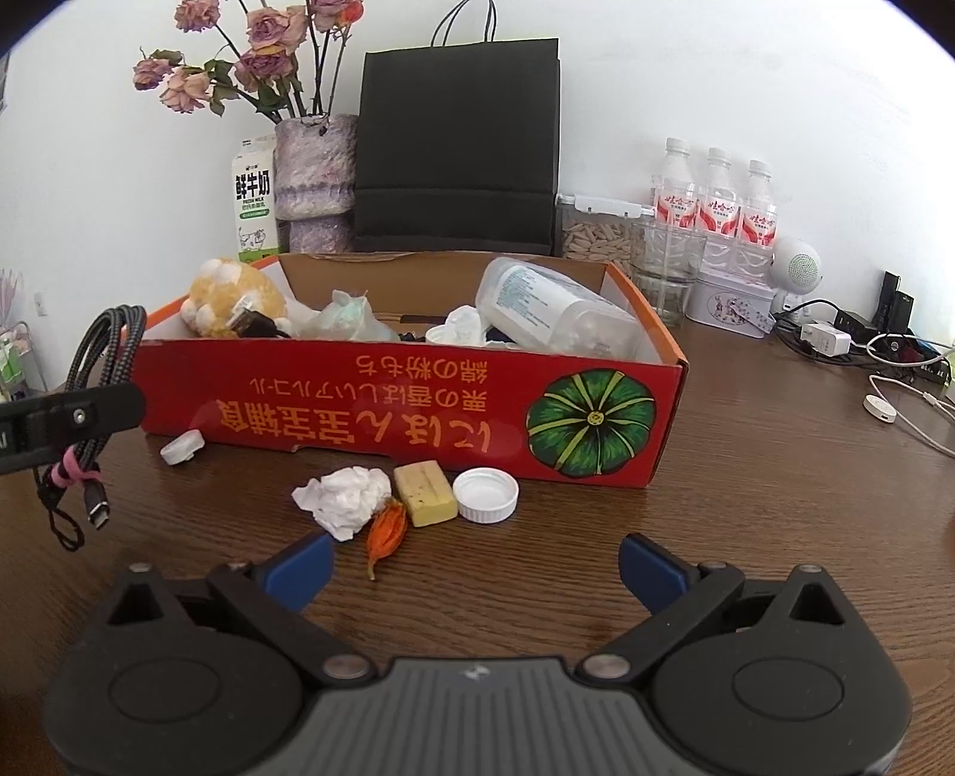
Would the yellow block go between two walls 5.2 centimetres apart? Write 1 for yes and 0 for no.
1
distance camera the white bottle cap located at column 184, row 446
21.3 centimetres
how far away is the yellow block from the camera in this shot
19.8 centimetres
